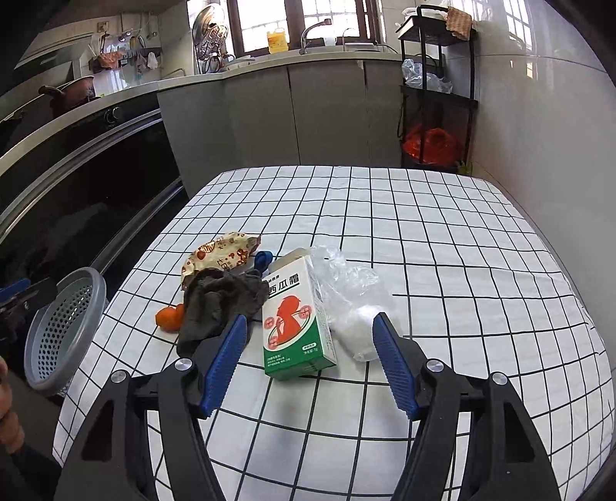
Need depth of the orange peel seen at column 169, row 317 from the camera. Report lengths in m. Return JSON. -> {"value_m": 0.217}
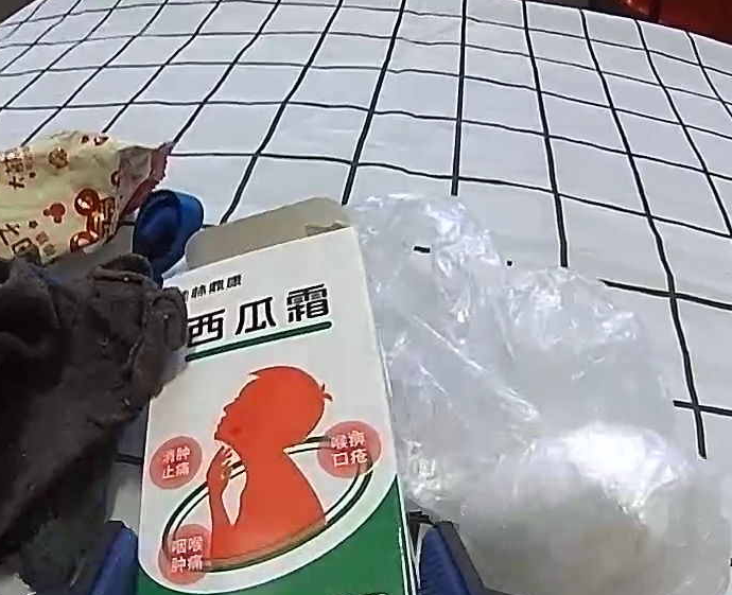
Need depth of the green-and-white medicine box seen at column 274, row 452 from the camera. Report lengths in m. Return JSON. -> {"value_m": 0.116}
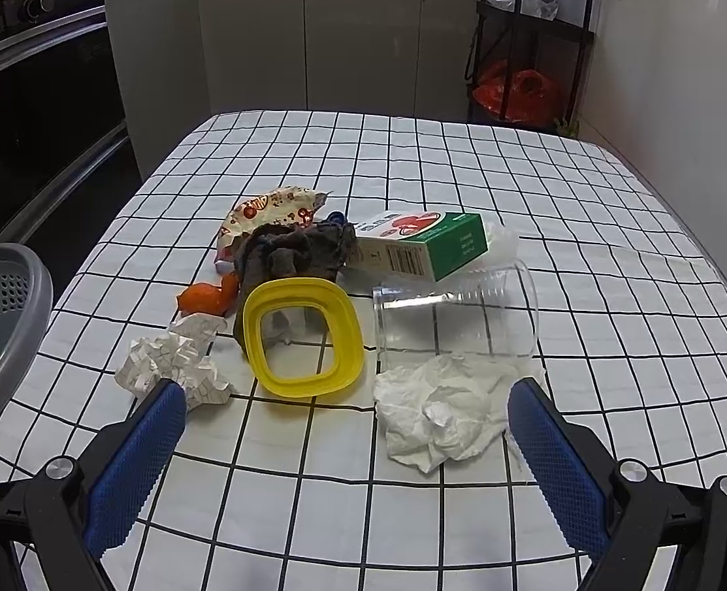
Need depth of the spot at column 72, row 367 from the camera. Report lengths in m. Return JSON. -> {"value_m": 0.239}
